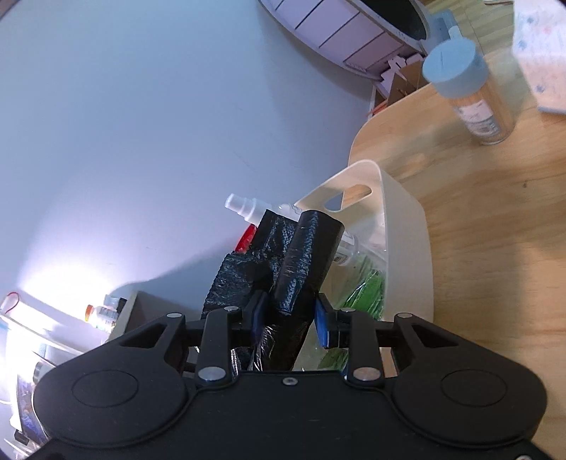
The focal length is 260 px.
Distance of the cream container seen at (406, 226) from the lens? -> roughly 15.9 centimetres
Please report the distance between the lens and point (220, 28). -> roughly 65.1 centimetres
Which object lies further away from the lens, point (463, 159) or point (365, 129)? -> point (365, 129)
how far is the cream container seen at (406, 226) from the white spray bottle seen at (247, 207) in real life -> roughly 12.6 centimetres
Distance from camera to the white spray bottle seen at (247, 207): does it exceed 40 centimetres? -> nope
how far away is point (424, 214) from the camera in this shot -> roughly 19.2 centimetres
